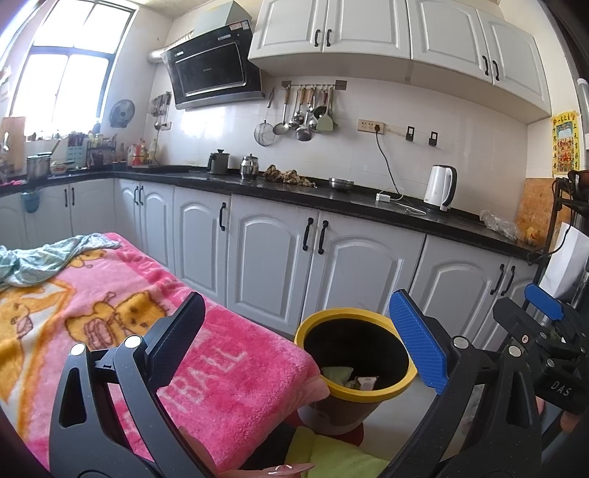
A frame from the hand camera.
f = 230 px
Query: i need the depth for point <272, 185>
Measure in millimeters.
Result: About 1005 mm.
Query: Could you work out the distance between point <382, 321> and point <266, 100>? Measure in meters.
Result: About 1.46 m.
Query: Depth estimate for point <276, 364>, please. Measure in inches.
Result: About 11 in.
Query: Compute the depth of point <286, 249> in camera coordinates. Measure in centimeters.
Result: About 89 cm.
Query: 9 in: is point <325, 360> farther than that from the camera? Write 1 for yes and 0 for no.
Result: 1
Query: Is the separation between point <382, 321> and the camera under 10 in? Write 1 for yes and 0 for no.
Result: 0
